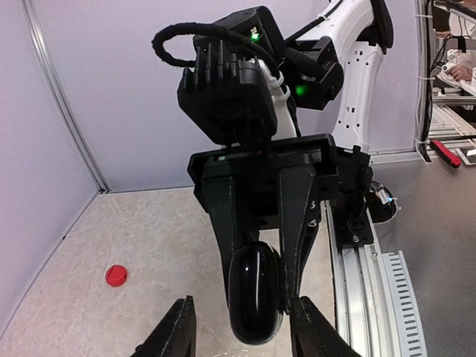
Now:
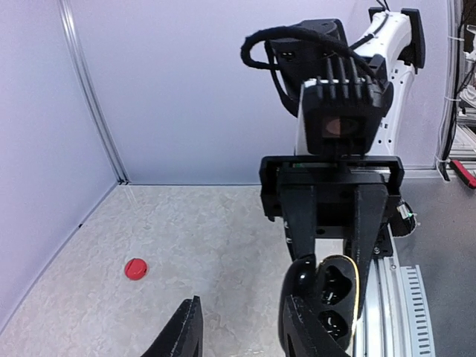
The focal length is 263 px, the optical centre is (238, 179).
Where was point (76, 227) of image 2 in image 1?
[60, 240]
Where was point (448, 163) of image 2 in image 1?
[428, 144]
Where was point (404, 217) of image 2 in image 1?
[384, 202]
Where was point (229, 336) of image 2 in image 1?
[208, 336]
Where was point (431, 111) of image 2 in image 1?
[404, 92]
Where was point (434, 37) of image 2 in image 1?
[401, 17]
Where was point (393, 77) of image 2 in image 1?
[358, 59]
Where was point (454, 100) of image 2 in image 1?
[428, 78]
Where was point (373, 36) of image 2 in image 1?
[324, 18]
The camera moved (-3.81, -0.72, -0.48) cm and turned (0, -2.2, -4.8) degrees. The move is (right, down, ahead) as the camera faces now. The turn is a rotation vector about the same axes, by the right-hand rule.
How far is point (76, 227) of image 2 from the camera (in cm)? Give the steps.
In image 1: (60, 240)
Lens distortion: too large to triangulate
Depth ≈ 67.3 cm
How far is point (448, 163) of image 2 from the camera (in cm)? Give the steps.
In image 1: (428, 144)
Lens distortion: too large to triangulate
Depth ≈ 58.5 cm
